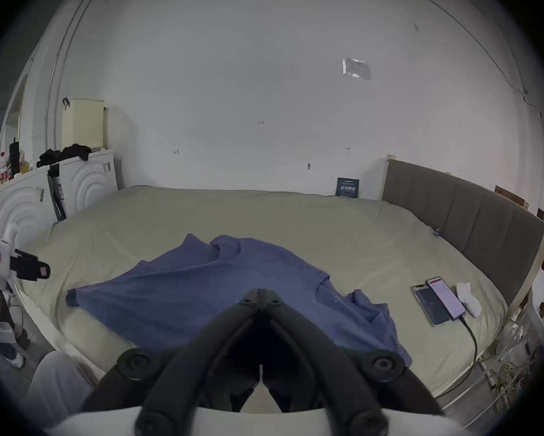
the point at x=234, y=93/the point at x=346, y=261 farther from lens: point at x=234, y=93
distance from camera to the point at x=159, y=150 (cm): 112
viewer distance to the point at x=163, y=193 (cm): 101
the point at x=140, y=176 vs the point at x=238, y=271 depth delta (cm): 79
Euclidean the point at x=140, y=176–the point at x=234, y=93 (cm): 101
